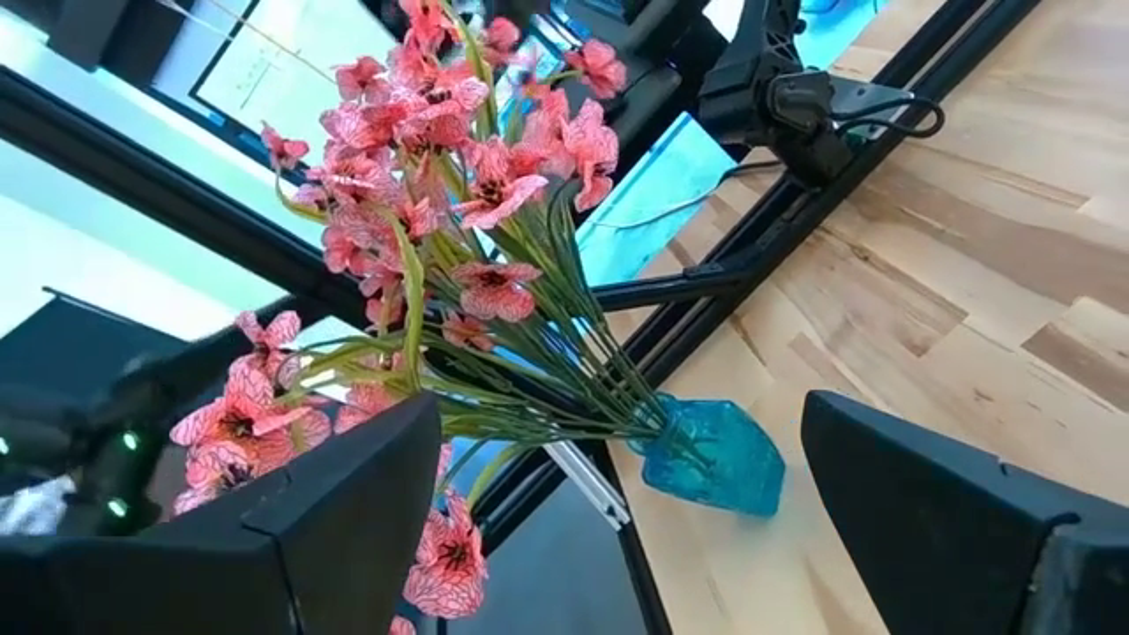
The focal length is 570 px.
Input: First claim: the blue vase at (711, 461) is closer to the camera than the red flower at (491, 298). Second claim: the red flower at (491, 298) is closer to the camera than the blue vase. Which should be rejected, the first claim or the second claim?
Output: the first claim
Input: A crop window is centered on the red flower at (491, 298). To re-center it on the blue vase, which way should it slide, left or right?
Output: right
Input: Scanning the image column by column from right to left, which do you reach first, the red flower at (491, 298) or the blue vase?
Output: the blue vase
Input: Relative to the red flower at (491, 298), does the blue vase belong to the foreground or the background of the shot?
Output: the background
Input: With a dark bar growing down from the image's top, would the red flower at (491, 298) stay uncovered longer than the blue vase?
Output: no
